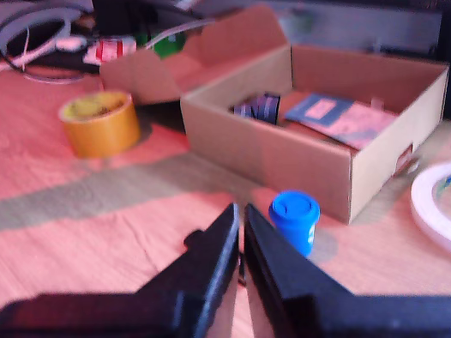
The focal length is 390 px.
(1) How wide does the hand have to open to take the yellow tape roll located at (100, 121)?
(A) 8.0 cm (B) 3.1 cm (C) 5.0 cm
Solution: A
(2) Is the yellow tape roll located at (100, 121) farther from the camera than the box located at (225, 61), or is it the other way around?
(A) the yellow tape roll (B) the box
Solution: B
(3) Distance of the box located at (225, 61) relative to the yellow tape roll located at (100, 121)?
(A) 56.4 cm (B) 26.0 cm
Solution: B
